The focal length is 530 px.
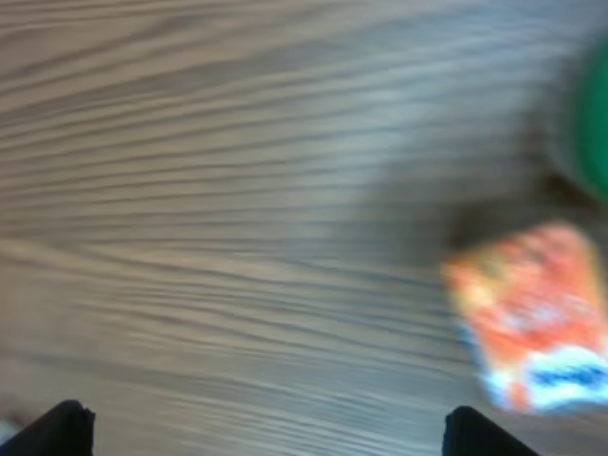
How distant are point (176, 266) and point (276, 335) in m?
0.066

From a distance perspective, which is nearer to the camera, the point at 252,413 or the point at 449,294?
the point at 449,294

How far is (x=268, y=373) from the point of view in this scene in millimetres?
278

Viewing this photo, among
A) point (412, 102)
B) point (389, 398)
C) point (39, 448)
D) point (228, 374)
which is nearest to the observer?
point (39, 448)

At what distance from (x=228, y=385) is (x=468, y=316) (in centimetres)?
13.9

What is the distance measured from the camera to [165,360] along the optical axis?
0.295 m

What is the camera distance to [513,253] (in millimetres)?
208

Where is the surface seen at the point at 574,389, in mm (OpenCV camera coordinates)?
(108, 65, 212)

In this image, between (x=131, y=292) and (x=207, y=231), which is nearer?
(x=207, y=231)

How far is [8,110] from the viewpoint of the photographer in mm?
293

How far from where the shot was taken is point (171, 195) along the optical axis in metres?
0.274

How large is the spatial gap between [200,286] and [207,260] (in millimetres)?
15

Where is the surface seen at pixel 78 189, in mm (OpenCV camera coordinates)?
(-127, -22, 290)

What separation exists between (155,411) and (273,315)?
102 mm

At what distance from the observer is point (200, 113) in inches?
10.27

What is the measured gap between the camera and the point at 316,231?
25.6 cm

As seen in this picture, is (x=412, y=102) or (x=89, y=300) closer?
(x=412, y=102)

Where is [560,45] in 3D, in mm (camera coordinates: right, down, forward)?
(102, -73, 214)

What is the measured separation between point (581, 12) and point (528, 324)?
0.409ft

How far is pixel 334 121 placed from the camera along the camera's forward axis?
24.4 cm

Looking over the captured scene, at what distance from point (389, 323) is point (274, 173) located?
9.2 cm

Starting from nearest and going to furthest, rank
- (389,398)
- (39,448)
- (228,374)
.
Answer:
(39,448) < (389,398) < (228,374)

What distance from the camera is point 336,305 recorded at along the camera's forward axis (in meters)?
0.260
